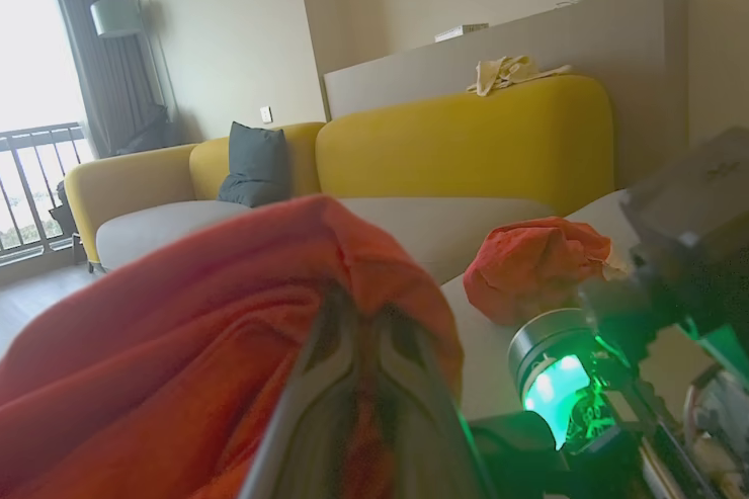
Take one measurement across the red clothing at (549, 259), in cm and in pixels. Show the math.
Physical size ≈ 18.7 cm
Opposite edges: (466, 292), (606, 238)
Apparent size = √((606 - 466)² + (292 - 238)²) = 150 px
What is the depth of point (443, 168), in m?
1.59
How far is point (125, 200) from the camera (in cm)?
266.8
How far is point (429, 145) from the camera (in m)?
1.62
